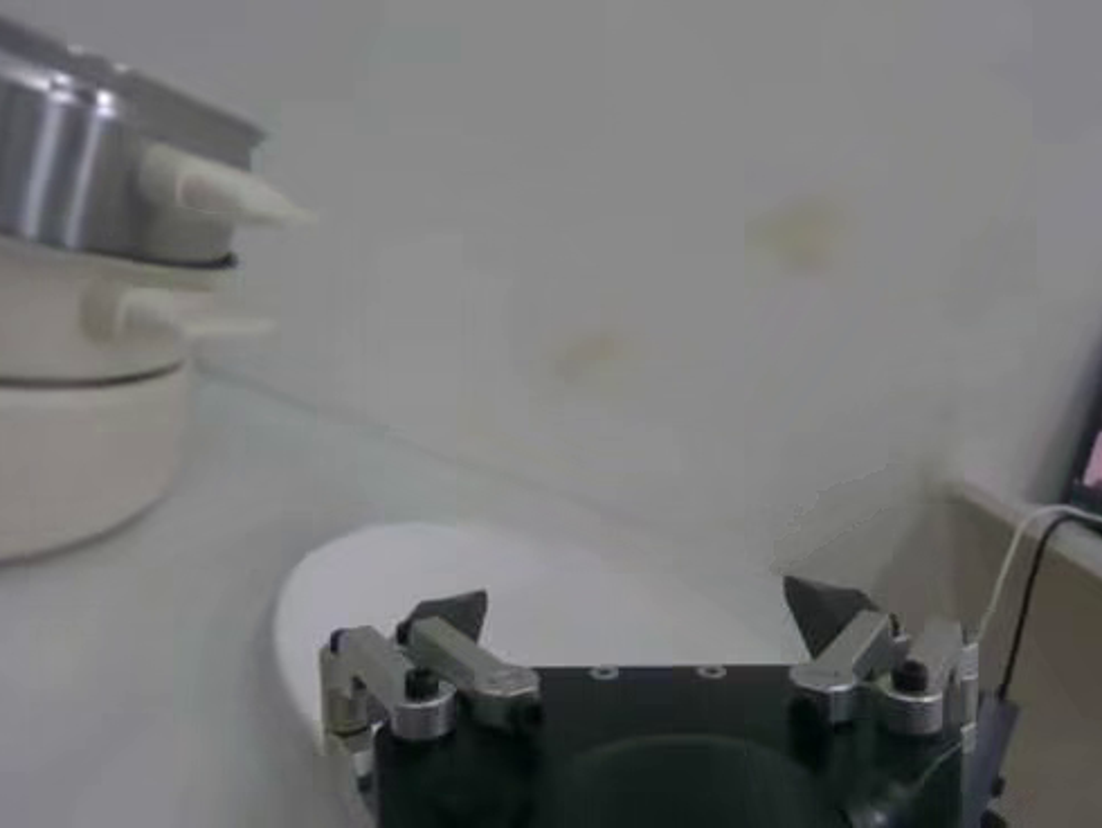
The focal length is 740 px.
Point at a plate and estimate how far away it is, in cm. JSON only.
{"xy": [520, 608], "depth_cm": 46.4}
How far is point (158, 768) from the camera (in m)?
0.263
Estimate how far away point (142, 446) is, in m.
0.375
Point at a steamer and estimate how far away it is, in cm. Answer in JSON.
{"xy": [37, 293], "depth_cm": 28.8}
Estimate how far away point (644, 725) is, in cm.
14.7
